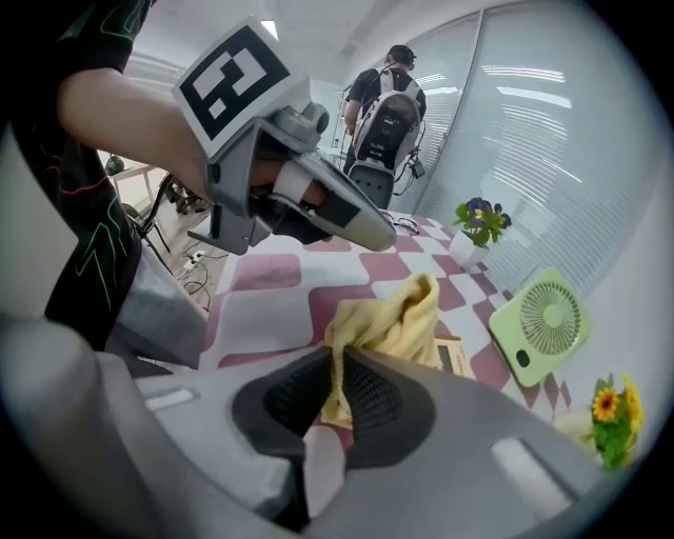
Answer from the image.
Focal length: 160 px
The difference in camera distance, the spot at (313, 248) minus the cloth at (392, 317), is 12 cm.
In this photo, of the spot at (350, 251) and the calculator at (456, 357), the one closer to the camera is the calculator at (456, 357).
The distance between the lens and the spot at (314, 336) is 14 cm.
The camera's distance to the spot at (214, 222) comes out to 11 cm.
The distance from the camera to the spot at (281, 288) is 17 cm.
